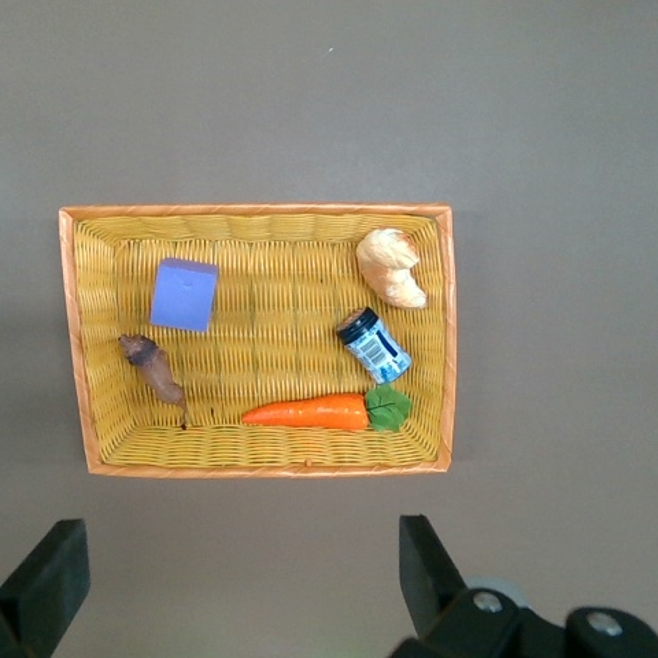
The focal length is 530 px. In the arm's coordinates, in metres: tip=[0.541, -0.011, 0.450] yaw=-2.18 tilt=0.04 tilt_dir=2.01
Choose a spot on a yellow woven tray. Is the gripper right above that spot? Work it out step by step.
Yellow woven tray: at (291, 281)
Going straight down, the gripper lands at: (275, 323)
Offset right in the picture ≈ 0.018 m
Offset up in the picture ≈ 0.047 m
Picture right, in the arm's axes = (cos(yaw), sin(yaw)) = (cos(-2.18), sin(-2.18)) = (-0.572, -0.820)
Picture up, in the arm's axes = (-sin(yaw), cos(yaw)) = (0.820, -0.572)
Move = offset right × picture right + offset up × picture up = 0.018 × (-0.572, -0.820) + 0.047 × (0.820, -0.572) = (0.028, -0.042) m
Goal = tip + move = (0.541, -0.011) + (0.028, -0.042) = (0.569, -0.053) m
Length of the move = √(0.028² + (-0.042)²) = 0.050 m
Lined up (within 0.02 m)? 0.050 ≥ 0.02, so no
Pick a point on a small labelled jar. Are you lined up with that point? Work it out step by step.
Small labelled jar: at (363, 335)
Going straight down, the gripper lands at: (275, 323)
Offset right in the picture ≈ 0.094 m
Offset up in the picture ≈ -0.007 m
Picture right, in the arm's axes = (cos(yaw), sin(yaw)) = (cos(-2.18), sin(-2.18)) = (-0.572, -0.820)
Picture up, in the arm's axes = (-sin(yaw), cos(yaw)) = (0.820, -0.572)
Move = offset right × picture right + offset up × picture up = 0.094 × (-0.572, -0.820) + (-0.007) × (0.820, -0.572) = (-0.060, -0.073) m
Goal = tip + move = (0.541, -0.011) + (-0.060, -0.073) = (0.481, -0.084) m
Length of the move = √((-0.060)² + (-0.073)²) = 0.094 m
Lined up (within 0.02 m)? 0.094 ≥ 0.02, so no
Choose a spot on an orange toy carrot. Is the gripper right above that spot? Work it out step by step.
Orange toy carrot: at (381, 410)
Going straight down, the gripper lands at: (275, 323)
Offset right in the picture ≈ 0.116 m
Offset up in the picture ≈ -0.092 m
Picture right, in the arm's axes = (cos(yaw), sin(yaw)) = (cos(-2.18), sin(-2.18)) = (-0.572, -0.820)
Picture up, in the arm's axes = (-sin(yaw), cos(yaw)) = (0.820, -0.572)
Move = offset right × picture right + offset up × picture up = 0.116 × (-0.572, -0.820) + (-0.092) × (0.820, -0.572) = (-0.142, -0.042) m
Goal = tip + move = (0.541, -0.011) + (-0.142, -0.042) = (0.399, -0.053) m
Length of the move = √((-0.142)² + (-0.042)²) = 0.148 m
Lined up (within 0.02 m)? 0.148 ≥ 0.02, so no
